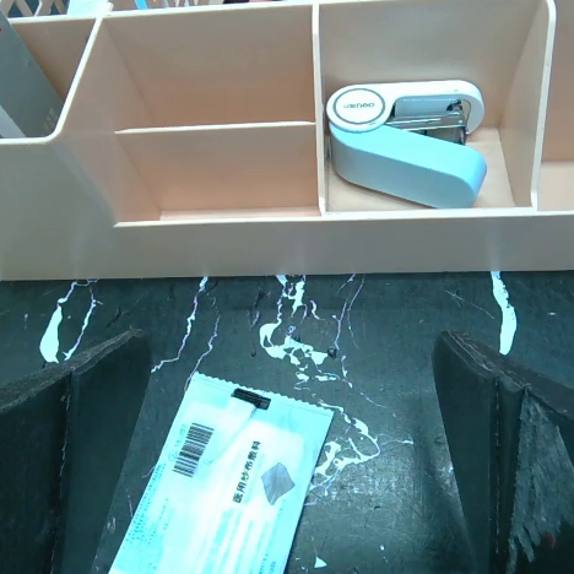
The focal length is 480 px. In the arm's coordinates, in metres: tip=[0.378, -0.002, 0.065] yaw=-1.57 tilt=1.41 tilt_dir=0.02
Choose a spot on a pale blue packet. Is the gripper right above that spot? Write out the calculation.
Pale blue packet: at (231, 488)
Going straight down, the gripper lands at: (306, 391)
Error right in the image ≈ -0.027 m
Error up in the image ≈ -0.036 m
Image right, in the arm's axes = (cos(yaw), sin(yaw)) = (cos(-1.57), sin(-1.57)) = (0.001, -1.000)
Image up, in the arm's axes = (-sin(yaw), cos(yaw)) = (1.000, 0.001)
Move = error right · image right + error up · image up = -0.027 · (0.001, -1.000) + (-0.036) · (1.000, 0.001) = (-0.036, 0.027) m
New position = tip + move = (0.378, -0.002) + (-0.036, 0.027) = (0.342, 0.025) m
Length of the move = √((-0.036)² + 0.027²) = 0.045 m
Lined up (within 0.02 m)? 0.045 ≥ 0.02, so no
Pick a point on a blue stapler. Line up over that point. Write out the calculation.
Blue stapler: at (409, 145)
Going straight down, the gripper lands at: (306, 391)
Error right in the image ≈ 0.045 m
Error up in the image ≈ 0.078 m
Image right, in the arm's axes = (cos(yaw), sin(yaw)) = (cos(-1.57), sin(-1.57)) = (0.001, -1.000)
Image up, in the arm's axes = (-sin(yaw), cos(yaw)) = (1.000, 0.001)
Move = error right · image right + error up · image up = 0.045 · (0.001, -1.000) + 0.078 · (1.000, 0.001) = (0.078, -0.045) m
New position = tip + move = (0.378, -0.002) + (0.078, -0.045) = (0.456, -0.047) m
Length of the move = √(0.078² + (-0.045)²) = 0.090 m
Lined up to begin with (within 0.02 m)? 0.090 ≥ 0.02, so no
